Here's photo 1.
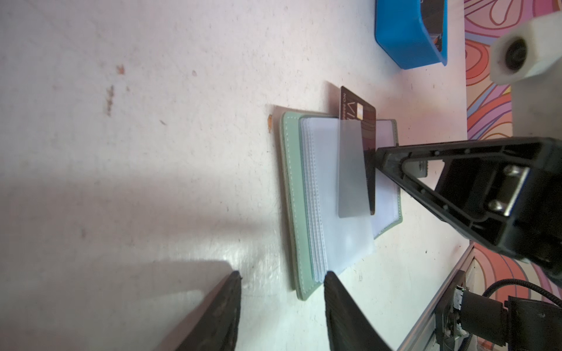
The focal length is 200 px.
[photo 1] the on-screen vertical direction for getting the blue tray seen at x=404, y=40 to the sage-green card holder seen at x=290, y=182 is down
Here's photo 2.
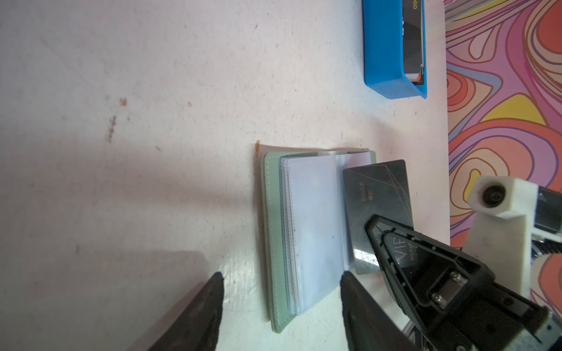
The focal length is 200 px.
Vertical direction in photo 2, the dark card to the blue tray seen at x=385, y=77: up.
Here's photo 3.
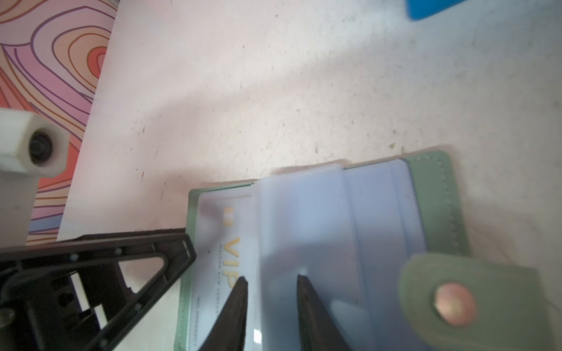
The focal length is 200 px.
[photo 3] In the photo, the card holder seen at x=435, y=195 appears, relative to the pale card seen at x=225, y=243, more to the right.
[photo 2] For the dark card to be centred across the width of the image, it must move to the left.
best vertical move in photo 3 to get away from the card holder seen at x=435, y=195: down
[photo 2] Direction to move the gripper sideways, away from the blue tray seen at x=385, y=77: left.
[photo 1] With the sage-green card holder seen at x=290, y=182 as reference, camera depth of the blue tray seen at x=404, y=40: farther.
